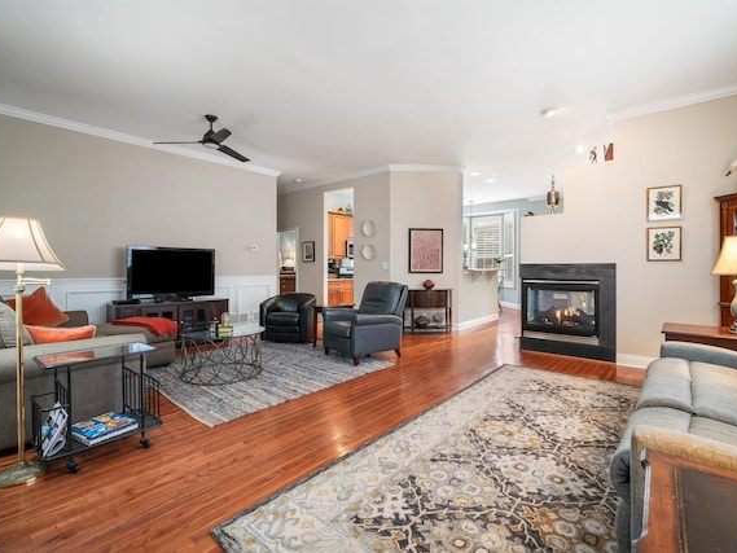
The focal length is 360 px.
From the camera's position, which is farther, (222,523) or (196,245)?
(196,245)

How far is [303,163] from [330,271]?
106 inches

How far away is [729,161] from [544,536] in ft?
13.6

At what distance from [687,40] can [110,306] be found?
6409 mm

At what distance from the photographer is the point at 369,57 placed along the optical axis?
10.0 ft

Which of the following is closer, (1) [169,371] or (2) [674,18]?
(2) [674,18]

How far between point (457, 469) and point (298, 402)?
59.8 inches

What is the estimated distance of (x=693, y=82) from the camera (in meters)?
3.38

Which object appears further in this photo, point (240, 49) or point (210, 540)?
point (240, 49)

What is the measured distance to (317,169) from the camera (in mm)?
6623

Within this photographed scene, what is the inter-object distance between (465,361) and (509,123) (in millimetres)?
3012

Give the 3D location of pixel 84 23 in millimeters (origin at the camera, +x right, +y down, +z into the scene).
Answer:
(-2063, -1838, 2677)

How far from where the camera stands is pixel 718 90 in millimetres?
3496

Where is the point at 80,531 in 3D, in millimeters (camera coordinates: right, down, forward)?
(-1245, 1107, 1594)

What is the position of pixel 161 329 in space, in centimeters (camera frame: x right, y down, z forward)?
(-228, 59, 402)

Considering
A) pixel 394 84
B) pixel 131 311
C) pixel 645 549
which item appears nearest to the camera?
pixel 645 549

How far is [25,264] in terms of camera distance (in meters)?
2.07

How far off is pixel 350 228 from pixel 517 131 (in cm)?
477

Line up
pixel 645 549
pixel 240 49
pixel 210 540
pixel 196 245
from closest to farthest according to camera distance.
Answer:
1. pixel 645 549
2. pixel 210 540
3. pixel 240 49
4. pixel 196 245

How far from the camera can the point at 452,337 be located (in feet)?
19.4

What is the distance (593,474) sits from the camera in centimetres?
193

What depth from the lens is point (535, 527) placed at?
1556 mm

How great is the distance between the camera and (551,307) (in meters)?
4.75
